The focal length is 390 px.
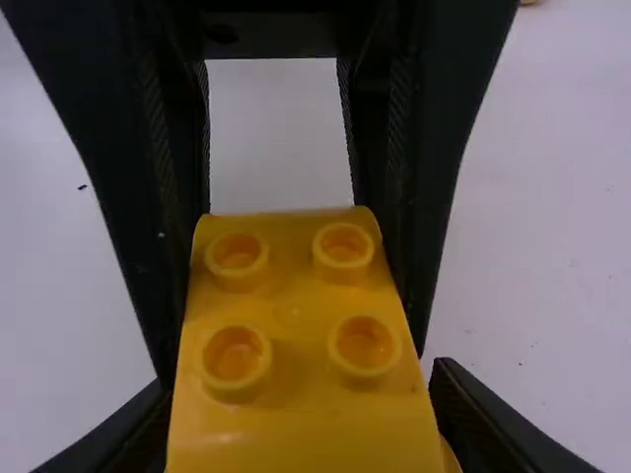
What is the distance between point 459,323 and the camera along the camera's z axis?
0.127 metres

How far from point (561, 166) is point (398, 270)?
0.551 feet

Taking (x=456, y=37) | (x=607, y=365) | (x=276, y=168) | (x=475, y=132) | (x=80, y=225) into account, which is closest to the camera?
(x=456, y=37)

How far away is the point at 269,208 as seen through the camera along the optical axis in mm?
157

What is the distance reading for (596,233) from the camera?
158 mm

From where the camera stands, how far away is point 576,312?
5.19 inches

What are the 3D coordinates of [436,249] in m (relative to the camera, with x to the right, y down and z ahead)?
(0.019, 0.001, 0.062)

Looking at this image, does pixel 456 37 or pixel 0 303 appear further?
pixel 0 303

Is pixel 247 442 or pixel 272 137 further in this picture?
pixel 272 137

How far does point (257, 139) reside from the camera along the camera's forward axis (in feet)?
0.613

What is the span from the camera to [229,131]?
0.623 ft

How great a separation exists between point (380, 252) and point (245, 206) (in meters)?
0.099

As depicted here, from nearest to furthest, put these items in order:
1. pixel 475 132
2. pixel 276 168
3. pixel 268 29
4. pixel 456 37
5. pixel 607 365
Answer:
1. pixel 456 37
2. pixel 268 29
3. pixel 607 365
4. pixel 276 168
5. pixel 475 132

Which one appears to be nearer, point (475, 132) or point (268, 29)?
point (268, 29)

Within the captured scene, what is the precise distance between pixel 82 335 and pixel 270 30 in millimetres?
103

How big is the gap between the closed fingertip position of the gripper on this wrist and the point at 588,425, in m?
0.079

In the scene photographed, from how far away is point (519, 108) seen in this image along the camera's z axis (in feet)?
0.721

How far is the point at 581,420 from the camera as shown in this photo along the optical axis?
0.108m

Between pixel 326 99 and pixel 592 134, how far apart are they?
14.5cm

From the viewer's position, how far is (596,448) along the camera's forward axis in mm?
104

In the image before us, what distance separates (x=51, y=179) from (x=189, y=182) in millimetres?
115

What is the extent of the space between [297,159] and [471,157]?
0.277ft

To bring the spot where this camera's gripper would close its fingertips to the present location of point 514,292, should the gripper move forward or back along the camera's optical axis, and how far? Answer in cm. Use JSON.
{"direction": "forward", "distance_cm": 4.1}

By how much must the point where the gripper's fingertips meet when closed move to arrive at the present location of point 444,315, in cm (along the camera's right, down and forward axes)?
(4.2, -1.0, 3.3)

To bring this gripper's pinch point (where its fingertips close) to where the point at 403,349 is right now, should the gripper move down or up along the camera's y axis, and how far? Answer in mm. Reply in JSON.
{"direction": "up", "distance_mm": 19}

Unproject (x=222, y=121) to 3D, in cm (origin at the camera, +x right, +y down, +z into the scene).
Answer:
(-4.8, -6.0, 19.5)

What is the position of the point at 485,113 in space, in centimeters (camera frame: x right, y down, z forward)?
(9.4, -7.1, 21.4)
